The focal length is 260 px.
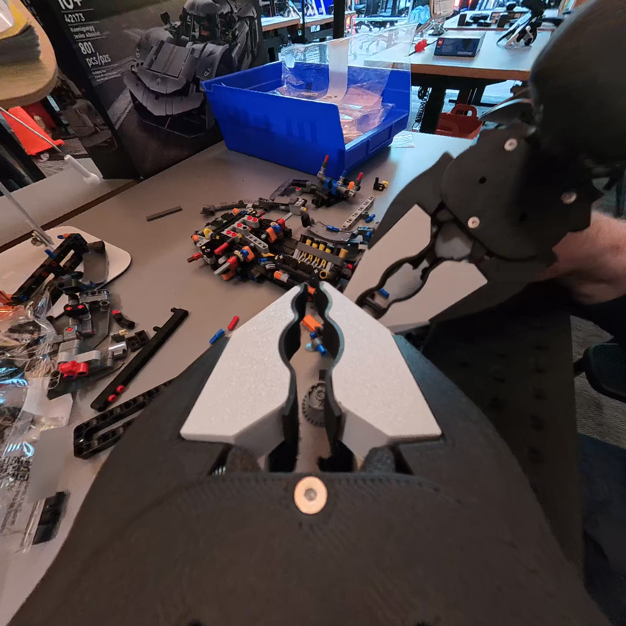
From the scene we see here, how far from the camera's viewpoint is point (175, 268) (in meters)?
0.302

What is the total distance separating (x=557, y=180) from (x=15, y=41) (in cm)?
37.3

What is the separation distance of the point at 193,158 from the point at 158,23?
174 mm

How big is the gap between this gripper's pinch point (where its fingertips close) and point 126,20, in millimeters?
503

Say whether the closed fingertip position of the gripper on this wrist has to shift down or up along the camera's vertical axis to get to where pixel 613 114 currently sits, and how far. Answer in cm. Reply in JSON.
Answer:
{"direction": "up", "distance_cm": 3.8}

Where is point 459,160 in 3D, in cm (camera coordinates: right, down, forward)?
(8.5, -8.8, 15.2)

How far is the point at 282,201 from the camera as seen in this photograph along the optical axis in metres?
0.359

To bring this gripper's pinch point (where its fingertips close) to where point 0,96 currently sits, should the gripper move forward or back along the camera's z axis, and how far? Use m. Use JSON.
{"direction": "forward", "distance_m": 0.046}

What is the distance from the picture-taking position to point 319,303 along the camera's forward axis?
0.124 m

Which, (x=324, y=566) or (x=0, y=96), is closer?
(x=324, y=566)

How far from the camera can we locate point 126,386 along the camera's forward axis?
0.699 feet

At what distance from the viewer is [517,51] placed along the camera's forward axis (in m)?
1.306

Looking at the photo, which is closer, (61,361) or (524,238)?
(524,238)

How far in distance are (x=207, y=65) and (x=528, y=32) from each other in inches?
73.29

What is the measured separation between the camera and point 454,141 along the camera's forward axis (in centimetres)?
50.3

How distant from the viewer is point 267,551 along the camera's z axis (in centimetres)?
4.3

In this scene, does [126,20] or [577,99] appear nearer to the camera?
[577,99]

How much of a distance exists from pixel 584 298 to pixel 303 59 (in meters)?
0.603

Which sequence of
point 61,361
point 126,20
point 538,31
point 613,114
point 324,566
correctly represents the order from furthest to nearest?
point 538,31, point 126,20, point 61,361, point 613,114, point 324,566

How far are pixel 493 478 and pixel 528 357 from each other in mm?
185

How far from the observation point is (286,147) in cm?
42.6

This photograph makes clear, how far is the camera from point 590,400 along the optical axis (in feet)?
2.945

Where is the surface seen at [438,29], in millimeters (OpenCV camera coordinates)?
(829, -1871, 1733)

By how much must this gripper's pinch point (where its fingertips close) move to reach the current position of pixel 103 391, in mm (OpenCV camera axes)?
(-163, 76, 53)

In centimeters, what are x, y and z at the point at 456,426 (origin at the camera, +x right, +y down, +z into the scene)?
(3.6, 2.8, 6.5)

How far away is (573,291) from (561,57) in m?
0.235

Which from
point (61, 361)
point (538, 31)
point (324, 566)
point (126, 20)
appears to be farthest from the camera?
point (538, 31)
